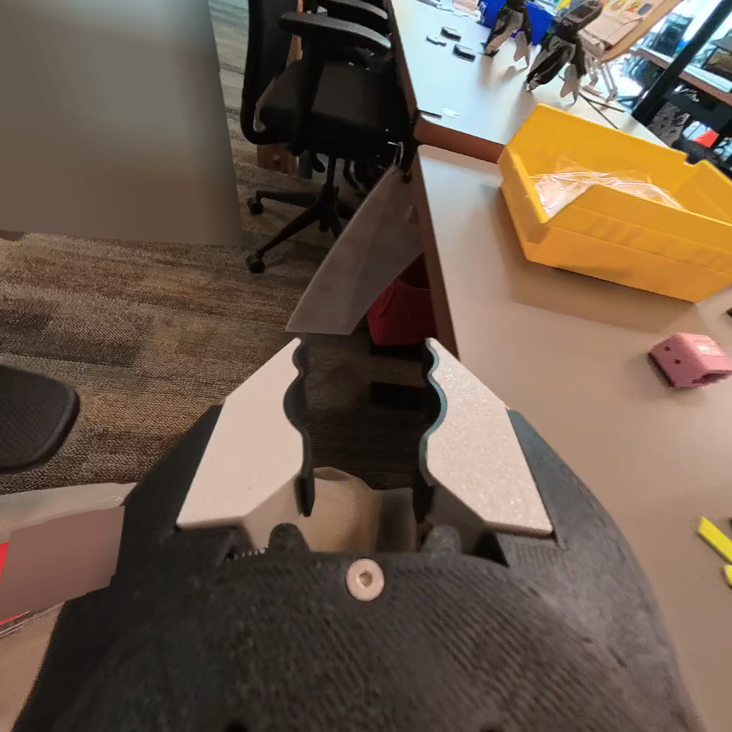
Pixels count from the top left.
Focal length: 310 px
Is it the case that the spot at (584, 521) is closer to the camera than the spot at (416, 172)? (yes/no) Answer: yes
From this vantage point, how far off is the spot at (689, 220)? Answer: 12.6 inches
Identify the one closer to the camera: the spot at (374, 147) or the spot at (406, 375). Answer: the spot at (374, 147)
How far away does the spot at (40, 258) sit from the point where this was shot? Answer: 41.4 inches
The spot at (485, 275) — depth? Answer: 13.8 inches
